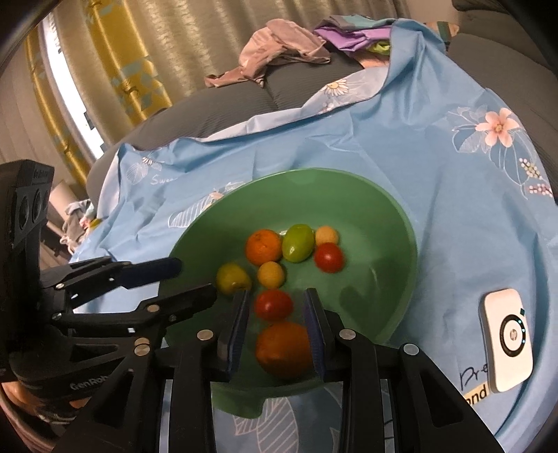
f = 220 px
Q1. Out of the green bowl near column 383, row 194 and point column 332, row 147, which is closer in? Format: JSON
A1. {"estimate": "green bowl near column 383, row 194"}

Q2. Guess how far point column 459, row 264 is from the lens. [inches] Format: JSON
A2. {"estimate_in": 6.4}

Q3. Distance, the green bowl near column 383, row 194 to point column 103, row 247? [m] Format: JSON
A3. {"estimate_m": 0.576}

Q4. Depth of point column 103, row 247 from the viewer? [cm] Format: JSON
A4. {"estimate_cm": 40.2}

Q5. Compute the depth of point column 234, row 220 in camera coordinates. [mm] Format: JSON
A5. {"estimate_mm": 238}

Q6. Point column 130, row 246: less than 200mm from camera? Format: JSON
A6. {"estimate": false}

